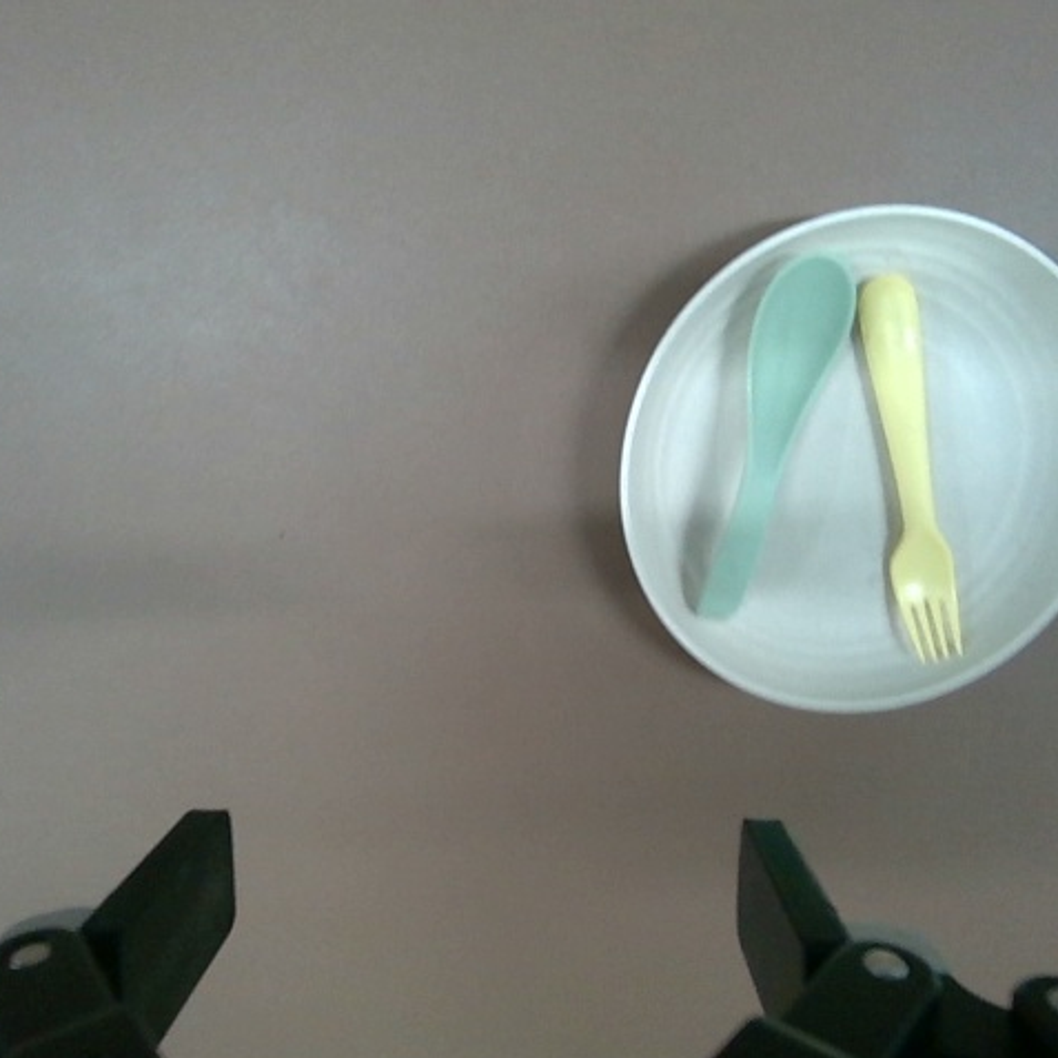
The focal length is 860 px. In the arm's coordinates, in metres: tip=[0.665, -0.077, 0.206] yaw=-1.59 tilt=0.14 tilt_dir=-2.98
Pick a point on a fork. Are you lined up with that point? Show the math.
Fork: pixel (921, 564)
Where the gripper would land: (504, 579)
Error right in the picture: about 0.176 m
Error up in the picture: about 0.002 m
Picture right, in the arm's axes = (cos(yaw), sin(yaw)) = (cos(-1.59), sin(-1.59)) = (-0.019, -1.000)
Picture up, in the arm's axes = (-sin(yaw), cos(yaw)) = (1.000, -0.019)
Move = error right * picture right + error up * picture up = 0.176 * (-0.019, -1.000) + 0.002 * (1.000, -0.019) = (-0.001, -0.176) m
New position = tip + move = (0.665, -0.077) + (-0.001, -0.176) = (0.664, -0.253) m
Distance to move = sqrt((-0.001)^2 + (-0.176)^2) = 0.176 m
Lined up (within 0.02 m)? 0.176 >= 0.02, so no
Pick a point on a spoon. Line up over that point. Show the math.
Spoon: pixel (808, 304)
Where the gripper would land: (504, 579)
Error right in the picture: about 0.118 m
Error up in the picture: about 0.109 m
Picture right, in the arm's axes = (cos(yaw), sin(yaw)) = (cos(-1.59), sin(-1.59)) = (-0.019, -1.000)
Picture up, in the arm's axes = (-sin(yaw), cos(yaw)) = (1.000, -0.019)
Move = error right * picture right + error up * picture up = 0.118 * (-0.019, -1.000) + 0.109 * (1.000, -0.019) = (0.107, -0.120) m
New position = tip + move = (0.665, -0.077) + (0.107, -0.120) = (0.772, -0.197) m
Distance to move = sqrt(0.107^2 + (-0.120)^2) = 0.161 m
Already lined up (within 0.02 m)? 0.161 >= 0.02, so no
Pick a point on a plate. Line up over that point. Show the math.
Plate: pixel (1019, 364)
Where the gripper would land: (504, 579)
Error right in the picture: about 0.210 m
Error up in the picture: about 0.085 m
Picture right, in the arm's axes = (cos(yaw), sin(yaw)) = (cos(-1.59), sin(-1.59)) = (-0.019, -1.000)
Picture up, in the arm's axes = (-sin(yaw), cos(yaw)) = (1.000, -0.019)
Move = error right * picture right + error up * picture up = 0.210 * (-0.019, -1.000) + 0.085 * (1.000, -0.019) = (0.081, -0.212) m
New position = tip + move = (0.665, -0.077) + (0.081, -0.212) = (0.746, -0.289) m
Distance to move = sqrt(0.081^2 + (-0.212)^2) = 0.227 m
Already lined up (within 0.02 m)? 0.227 >= 0.02, so no
